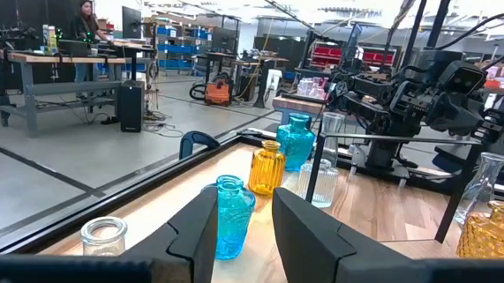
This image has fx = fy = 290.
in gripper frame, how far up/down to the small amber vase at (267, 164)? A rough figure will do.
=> It's 14 cm down in the gripper's frame.
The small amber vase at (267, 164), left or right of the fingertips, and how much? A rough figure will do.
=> Something like 7 cm to the right.
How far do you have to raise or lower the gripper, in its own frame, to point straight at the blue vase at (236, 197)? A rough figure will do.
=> Go 11 cm down.
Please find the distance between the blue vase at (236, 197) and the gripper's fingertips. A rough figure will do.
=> That's about 23 cm.
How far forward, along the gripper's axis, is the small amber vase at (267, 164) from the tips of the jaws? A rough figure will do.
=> 38 cm from the fingertips.
